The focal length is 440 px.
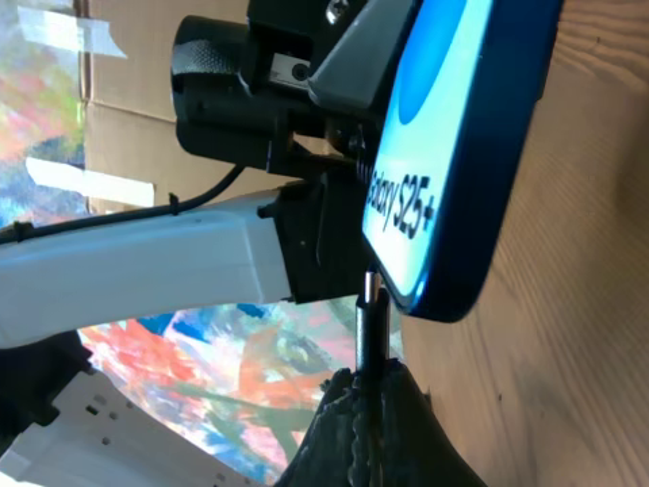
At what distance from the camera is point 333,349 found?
0.998 m

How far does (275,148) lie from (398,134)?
14.1cm

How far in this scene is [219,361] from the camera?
41.40 inches

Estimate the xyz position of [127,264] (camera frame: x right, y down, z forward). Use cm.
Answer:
(-10.1, 1.1, 23.6)

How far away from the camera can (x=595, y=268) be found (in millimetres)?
272

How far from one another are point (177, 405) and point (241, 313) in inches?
14.37

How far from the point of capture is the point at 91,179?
830 mm

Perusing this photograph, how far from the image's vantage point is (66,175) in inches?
32.80

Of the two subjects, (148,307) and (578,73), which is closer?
(148,307)

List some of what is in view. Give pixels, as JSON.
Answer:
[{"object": "charger", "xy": [367, 305]}]

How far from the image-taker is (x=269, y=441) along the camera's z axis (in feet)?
3.887

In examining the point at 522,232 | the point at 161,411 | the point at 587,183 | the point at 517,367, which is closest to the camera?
the point at 587,183

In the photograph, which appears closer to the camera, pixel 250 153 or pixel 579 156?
pixel 250 153

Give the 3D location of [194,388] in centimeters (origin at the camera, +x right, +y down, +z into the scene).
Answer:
(-31.8, 35.8, 110.8)

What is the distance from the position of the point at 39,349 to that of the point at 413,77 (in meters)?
0.315

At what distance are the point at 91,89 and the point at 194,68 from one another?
2.159 feet

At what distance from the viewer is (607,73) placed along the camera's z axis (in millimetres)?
306

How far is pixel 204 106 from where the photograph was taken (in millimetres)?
210
